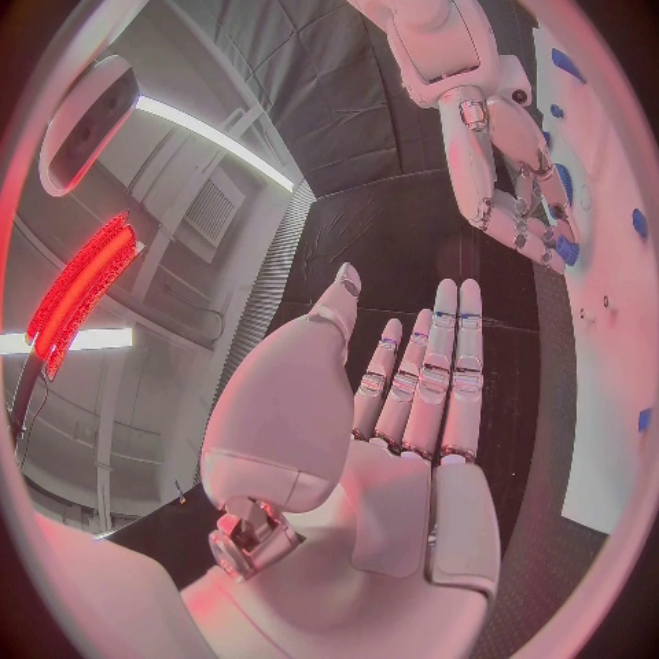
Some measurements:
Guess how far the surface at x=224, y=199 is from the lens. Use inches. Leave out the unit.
70.4
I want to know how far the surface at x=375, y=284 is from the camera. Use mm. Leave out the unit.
884
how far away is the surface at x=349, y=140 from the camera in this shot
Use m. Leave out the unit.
0.933
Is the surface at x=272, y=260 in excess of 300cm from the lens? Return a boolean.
false
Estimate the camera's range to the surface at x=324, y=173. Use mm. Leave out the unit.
1212
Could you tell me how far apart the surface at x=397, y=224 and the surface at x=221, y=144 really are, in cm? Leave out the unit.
158.4
